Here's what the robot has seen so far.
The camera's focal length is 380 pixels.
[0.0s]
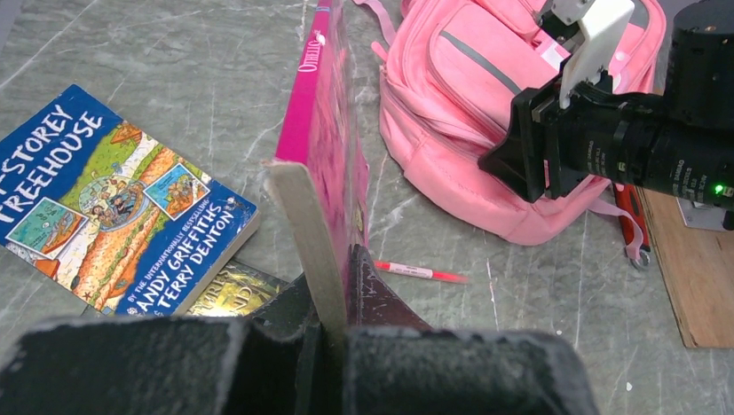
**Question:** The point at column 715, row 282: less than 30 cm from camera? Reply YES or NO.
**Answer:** NO.

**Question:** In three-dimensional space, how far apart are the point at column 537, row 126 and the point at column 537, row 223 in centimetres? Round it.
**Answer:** 17 cm.

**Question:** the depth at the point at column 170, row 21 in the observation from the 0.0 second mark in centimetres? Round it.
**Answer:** 42 cm.

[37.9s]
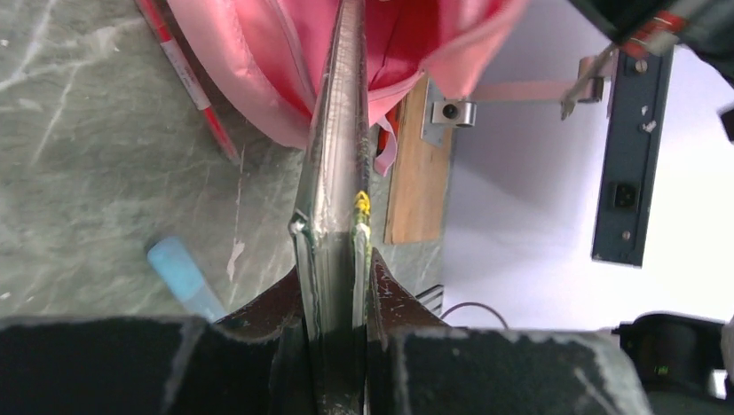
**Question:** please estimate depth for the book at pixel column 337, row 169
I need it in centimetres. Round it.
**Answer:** 8 cm.

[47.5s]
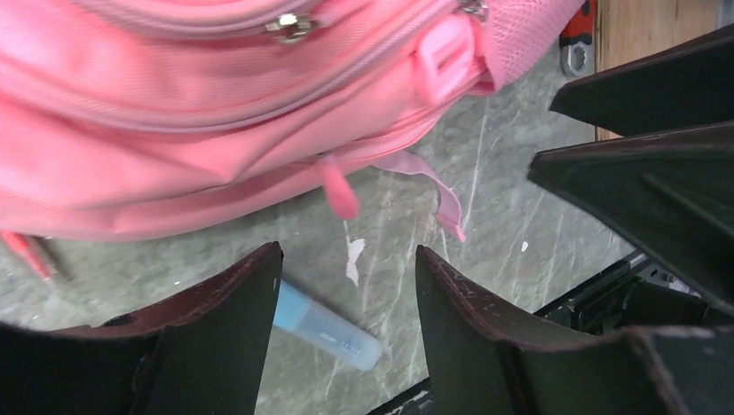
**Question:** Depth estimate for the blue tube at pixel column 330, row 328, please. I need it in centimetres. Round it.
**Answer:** 24 cm.

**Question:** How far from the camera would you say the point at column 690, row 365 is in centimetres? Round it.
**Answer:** 3 cm.

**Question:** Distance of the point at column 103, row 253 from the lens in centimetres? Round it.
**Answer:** 18 cm.

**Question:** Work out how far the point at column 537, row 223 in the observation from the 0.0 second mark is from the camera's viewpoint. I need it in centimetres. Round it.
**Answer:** 42 cm.

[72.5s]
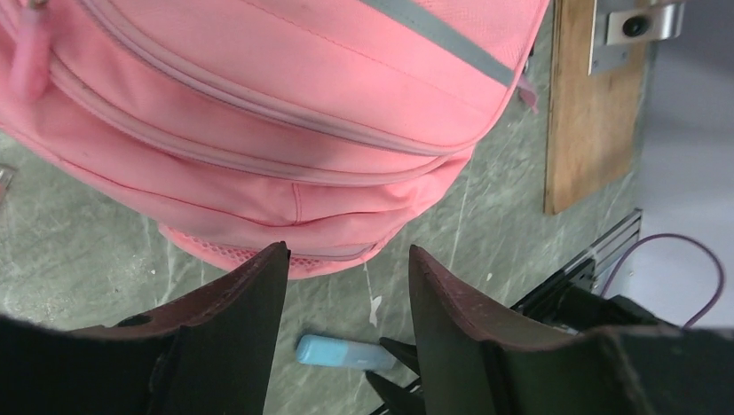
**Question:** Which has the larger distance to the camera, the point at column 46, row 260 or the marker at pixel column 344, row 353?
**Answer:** The marker at pixel column 344, row 353.

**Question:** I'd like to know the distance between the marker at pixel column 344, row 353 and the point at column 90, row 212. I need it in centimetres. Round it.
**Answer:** 22 cm.

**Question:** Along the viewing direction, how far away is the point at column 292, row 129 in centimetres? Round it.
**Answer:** 17 cm.

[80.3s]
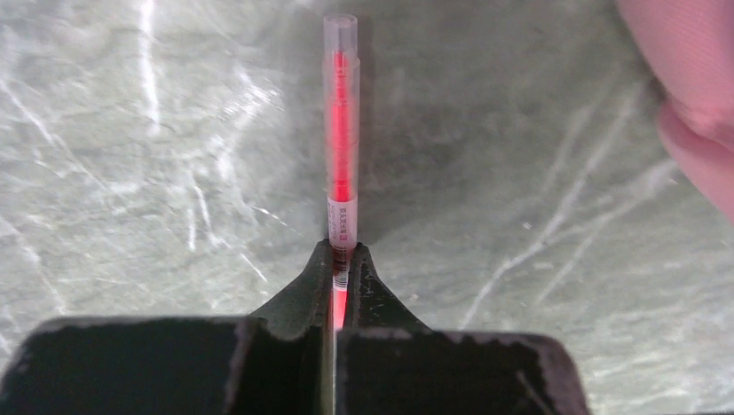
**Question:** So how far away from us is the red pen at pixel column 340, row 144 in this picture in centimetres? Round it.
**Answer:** 12 cm.

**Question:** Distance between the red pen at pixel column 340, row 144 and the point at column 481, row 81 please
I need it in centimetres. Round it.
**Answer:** 5 cm.

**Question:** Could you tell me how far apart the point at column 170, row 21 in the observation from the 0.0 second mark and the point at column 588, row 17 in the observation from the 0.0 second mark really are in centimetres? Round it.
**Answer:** 41 cm.

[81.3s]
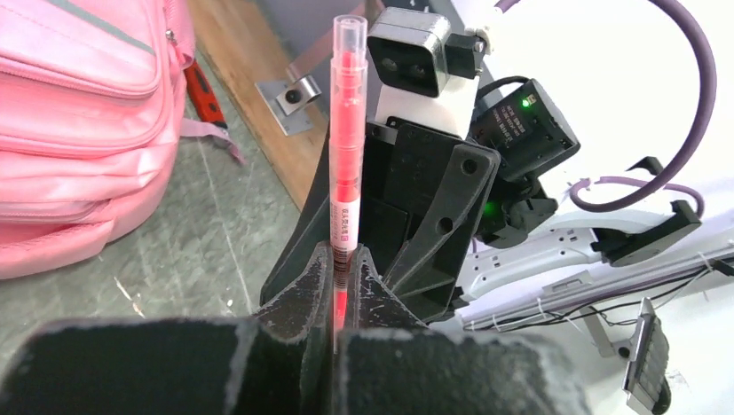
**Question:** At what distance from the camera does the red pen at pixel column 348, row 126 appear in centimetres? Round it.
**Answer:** 11 cm.

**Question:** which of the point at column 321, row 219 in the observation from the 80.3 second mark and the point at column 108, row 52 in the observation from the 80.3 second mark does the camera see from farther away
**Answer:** The point at column 321, row 219 in the observation from the 80.3 second mark.

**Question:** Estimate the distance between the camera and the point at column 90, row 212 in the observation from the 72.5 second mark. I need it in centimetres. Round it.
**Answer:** 21 cm.

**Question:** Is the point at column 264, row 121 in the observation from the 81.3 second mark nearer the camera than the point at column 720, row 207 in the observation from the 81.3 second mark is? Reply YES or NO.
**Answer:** YES.

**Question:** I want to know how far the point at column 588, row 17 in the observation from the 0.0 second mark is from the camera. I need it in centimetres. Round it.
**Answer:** 24 cm.

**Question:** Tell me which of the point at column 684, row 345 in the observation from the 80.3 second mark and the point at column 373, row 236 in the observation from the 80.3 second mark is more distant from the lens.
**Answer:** The point at column 684, row 345 in the observation from the 80.3 second mark.

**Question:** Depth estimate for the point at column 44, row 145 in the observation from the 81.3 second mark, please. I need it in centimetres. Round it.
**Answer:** 24 cm.

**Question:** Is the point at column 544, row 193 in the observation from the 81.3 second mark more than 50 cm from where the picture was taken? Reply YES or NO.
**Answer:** NO.

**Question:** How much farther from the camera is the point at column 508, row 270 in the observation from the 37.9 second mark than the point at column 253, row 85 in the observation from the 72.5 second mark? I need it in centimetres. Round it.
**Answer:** 67 cm.

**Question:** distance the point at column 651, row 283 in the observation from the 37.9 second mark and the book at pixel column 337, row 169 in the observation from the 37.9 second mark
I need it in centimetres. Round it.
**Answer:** 81 cm.

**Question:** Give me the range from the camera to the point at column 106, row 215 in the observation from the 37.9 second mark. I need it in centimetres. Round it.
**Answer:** 23 cm.

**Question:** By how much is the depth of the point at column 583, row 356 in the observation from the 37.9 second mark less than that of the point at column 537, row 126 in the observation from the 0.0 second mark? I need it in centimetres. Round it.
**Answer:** 26 cm.

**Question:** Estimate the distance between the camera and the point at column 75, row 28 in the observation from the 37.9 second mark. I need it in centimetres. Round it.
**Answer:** 21 cm.

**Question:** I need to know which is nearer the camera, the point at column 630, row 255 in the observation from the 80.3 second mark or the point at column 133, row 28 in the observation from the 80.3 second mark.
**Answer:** The point at column 133, row 28 in the observation from the 80.3 second mark.

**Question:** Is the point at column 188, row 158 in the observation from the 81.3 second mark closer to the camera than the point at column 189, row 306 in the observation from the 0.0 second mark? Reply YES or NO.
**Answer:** NO.

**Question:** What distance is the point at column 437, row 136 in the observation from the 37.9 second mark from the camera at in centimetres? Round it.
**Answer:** 67 cm.

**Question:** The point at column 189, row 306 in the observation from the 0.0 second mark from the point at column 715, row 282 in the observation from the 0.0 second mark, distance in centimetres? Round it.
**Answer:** 69 cm.

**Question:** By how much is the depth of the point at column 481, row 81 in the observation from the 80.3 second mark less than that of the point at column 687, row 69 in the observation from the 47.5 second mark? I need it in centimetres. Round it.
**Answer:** 4 cm.

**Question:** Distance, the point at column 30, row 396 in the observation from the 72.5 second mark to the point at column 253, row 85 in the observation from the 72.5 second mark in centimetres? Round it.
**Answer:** 12 cm.

